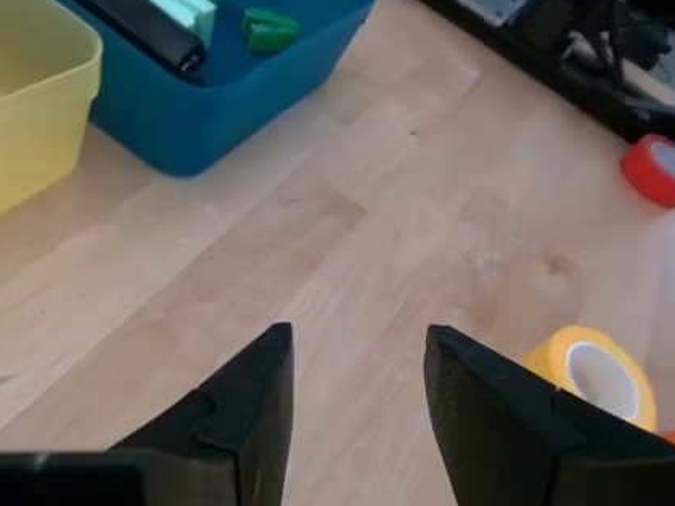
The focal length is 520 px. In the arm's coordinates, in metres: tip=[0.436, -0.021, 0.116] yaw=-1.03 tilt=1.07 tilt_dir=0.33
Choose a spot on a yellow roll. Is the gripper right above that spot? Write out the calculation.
Yellow roll: pixel (580, 359)
Where the gripper would land: (221, 485)
Gap right in the picture ≈ 0.173 m
Gap up in the picture ≈ 0.071 m
Picture right, in the arm's axes = (cos(yaw), sin(yaw)) = (cos(-1.03), sin(-1.03)) = (0.515, -0.857)
Picture up, in the arm's axes = (-sin(yaw), cos(yaw)) = (0.857, 0.515)
Move = gap right × picture right + gap up × picture up = 0.173 × (0.515, -0.857) + 0.071 × (0.857, 0.515) = (0.150, -0.112) m
Target = tip + move = (0.436, -0.021) + (0.150, -0.112) = (0.586, -0.133) m
Distance to move = √(0.150² + (-0.112)²) = 0.187 m
Lined up (within 0.02 m)? 0.187 ≥ 0.02, so no
